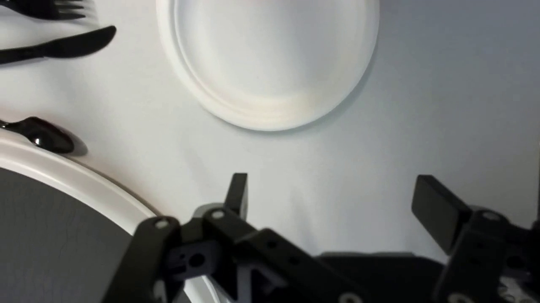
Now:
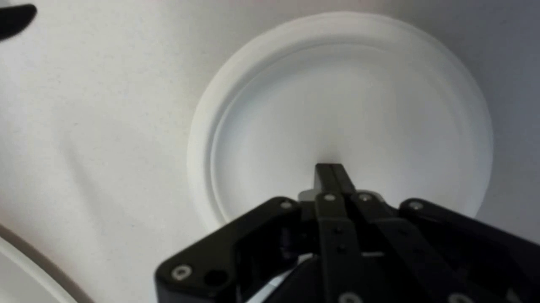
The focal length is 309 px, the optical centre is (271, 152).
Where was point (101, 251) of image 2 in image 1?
[174, 187]
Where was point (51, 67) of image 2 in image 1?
[131, 66]
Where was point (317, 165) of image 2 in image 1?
moved
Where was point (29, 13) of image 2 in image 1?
[114, 32]
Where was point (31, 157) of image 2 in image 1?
[123, 127]
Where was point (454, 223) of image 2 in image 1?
on the gripper
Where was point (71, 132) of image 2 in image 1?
[147, 107]
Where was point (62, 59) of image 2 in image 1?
[137, 59]
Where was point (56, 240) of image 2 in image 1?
[144, 182]
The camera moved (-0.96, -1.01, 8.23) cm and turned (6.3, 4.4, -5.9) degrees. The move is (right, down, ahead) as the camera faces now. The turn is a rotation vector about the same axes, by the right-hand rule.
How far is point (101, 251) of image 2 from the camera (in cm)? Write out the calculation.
Match in image 1: (174, 187)
Lens distortion: small
With the camera's turn undone = (174, 187) rotated by (-6.3, -4.4, 5.9) degrees = (140, 211)
Parallax in y = 211 - 251 = -40 px
Pixels from centre = 211 - 152 = 59 px
Depth = (focal length * move down - pixels from centre * move ahead) / parallax = (309 * (-1.01) - 59 * 8.23) / (-40) = (-312.09 - 485.57) / (-40) = -797.66 / (-40) = 19.9 cm
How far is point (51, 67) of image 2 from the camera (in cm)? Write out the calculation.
Match in image 1: (131, 66)
Lens distortion: small
With the camera's turn undone = (131, 66) rotated by (-6.3, -4.4, 5.9) degrees = (114, 84)
Parallax in x = 114 - 51 = 63 px
Pixels from centre = 114 - 271 = -157 px
Depth = (focal length * move right - pixels from centre * move ahead) / parallax = (309 * (-0.96) - (-157) * 8.23) / 63 = (-296.64 - (-1292.11)) / 63 = 995.47 / 63 = 15.8 cm
